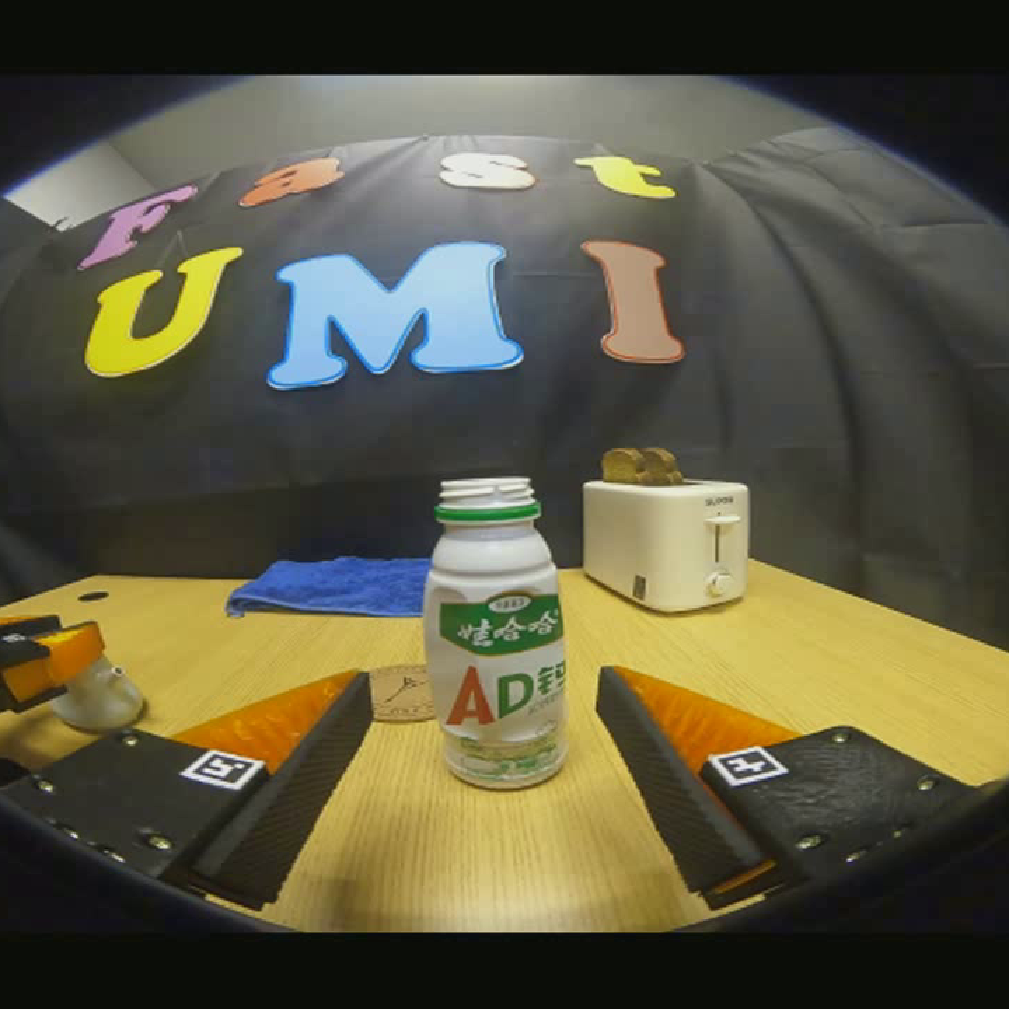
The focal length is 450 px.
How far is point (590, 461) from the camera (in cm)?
64.7
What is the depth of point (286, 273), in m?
0.535
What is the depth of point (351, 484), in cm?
60.7
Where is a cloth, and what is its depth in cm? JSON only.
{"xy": [358, 586], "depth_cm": 50.0}
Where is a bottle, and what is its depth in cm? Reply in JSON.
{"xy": [495, 649], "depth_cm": 16.4}
